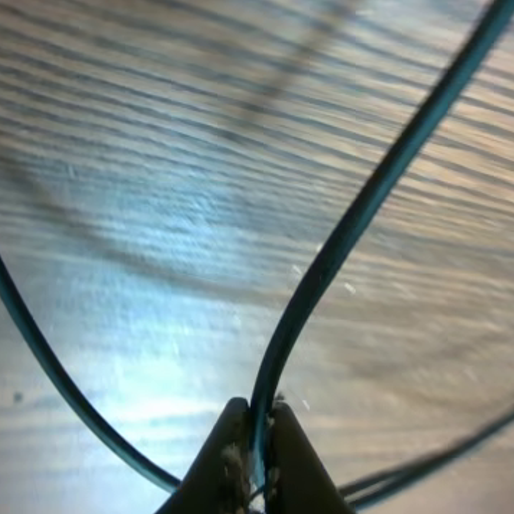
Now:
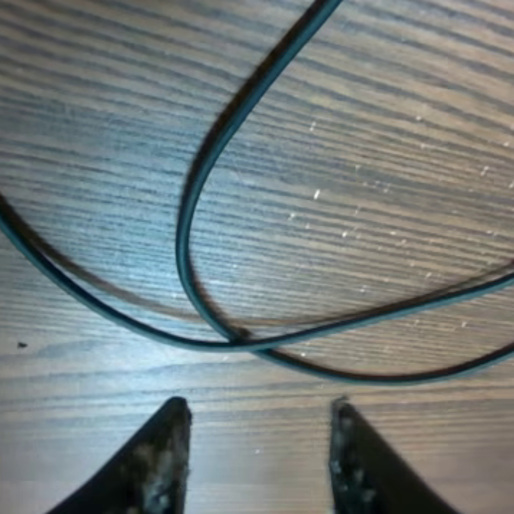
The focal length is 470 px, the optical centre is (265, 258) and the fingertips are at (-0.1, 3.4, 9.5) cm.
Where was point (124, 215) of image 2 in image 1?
[126, 271]
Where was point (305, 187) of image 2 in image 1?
[311, 243]
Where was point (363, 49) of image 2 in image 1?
[369, 111]
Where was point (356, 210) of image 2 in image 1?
[362, 265]
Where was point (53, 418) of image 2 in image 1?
[49, 469]
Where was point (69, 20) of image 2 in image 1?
[74, 84]
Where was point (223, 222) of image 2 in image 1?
[226, 276]
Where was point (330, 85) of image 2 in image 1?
[336, 145]
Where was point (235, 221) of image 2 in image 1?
[238, 275]
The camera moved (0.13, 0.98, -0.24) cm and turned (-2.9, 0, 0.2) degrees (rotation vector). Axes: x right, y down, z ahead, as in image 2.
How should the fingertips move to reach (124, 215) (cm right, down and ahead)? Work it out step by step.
Same point in image 1: (126, 271)
Lens distortion: small
Without the rotation = (126, 271) rotated by (2.9, 0, -0.2) degrees = (126, 248)
Disparity in y = 248 − 215 = 33 px
Pixels from centre = 248 − 258 = -10 px
Depth = (focal length × move down − pixels from centre × move ahead) / disparity = (470 × 0.98 − (-10) × (-0.24)) / 33 = (460.6 − 2.4) / 33 = 458.2 / 33 = 13.9 cm
Right of the camera = (x − centre x) × depth / focal length = (124 − 265) × 13.9 / 470 = -4.2 cm
Down from the camera = (y − centre y) × depth / focal length = (215 − 258) × 13.9 / 470 = -1.3 cm
From the fingertips = (right, down, depth) − fingertips = (-4.2, -1.3, 13.9) − (-0.1, 3.4, 9.5) = (-4.1, -4.7, 4.4) cm
Is that point where the fingertips would close? no
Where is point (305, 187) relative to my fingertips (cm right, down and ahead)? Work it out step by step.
Same point in image 1: (311, 243)
Lens distortion: small
Without the rotation = (311, 243) rotated by (2.9, 0, -0.2) degrees = (311, 219)
Disparity in y = 219 − 187 = 32 px
Pixels from centre = 219 − 258 = -39 px
Depth = (focal length × move down − pixels from centre × move ahead) / disparity = (470 × 0.98 − (-39) × (-0.24)) / 32 = (460.6 − 9.36) / 32 = 451.24 / 32 = 14.1 cm
Right of the camera = (x − centre x) × depth / focal length = (305 − 265) × 14.1 / 470 = 1.2 cm
Down from the camera = (y − centre y) × depth / focal length = (187 − 258) × 14.1 / 470 = -2.1 cm
From the fingertips = (right, down, depth) − fingertips = (1.2, -2.1, 14.1) − (-0.1, 3.4, 9.5) = (1.3, -5.5, 4.6) cm
Is that point where the fingertips would close? no
